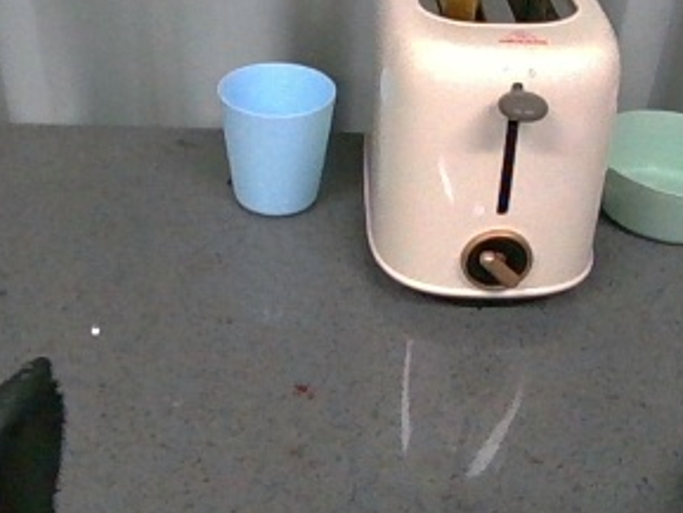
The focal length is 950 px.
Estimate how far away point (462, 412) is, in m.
0.49
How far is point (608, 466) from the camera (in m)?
0.46
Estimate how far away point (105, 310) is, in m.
0.55
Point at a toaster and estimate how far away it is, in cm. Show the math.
Location: (485, 157)
Edges: (375, 107), (610, 125)
Apparent span = √((610 - 375)² + (125 - 107)²) = 236 px
True span ≈ 12.7 cm
Depth = focal length · true span / apparent span = 950 · 12.7 / 236 = 51.1 cm
